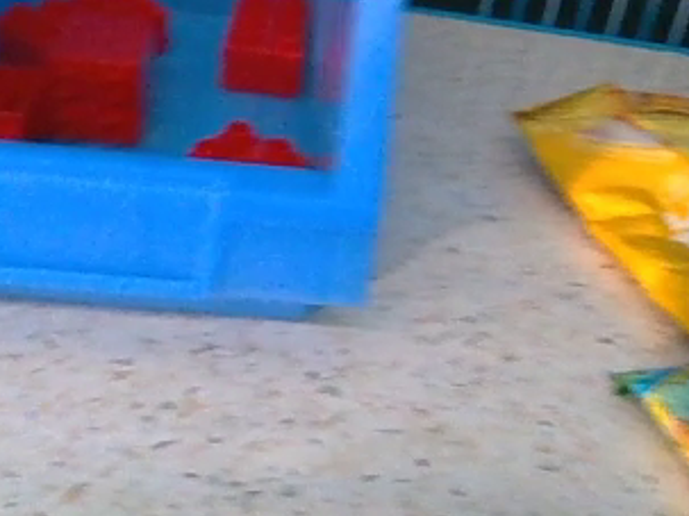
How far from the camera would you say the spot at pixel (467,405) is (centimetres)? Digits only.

24.3

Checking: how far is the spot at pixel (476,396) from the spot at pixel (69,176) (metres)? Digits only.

0.122

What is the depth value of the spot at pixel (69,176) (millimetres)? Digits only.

207

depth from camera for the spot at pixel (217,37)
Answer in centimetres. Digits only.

39.1

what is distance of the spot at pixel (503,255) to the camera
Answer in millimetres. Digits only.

301

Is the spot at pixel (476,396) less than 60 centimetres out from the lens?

Yes.

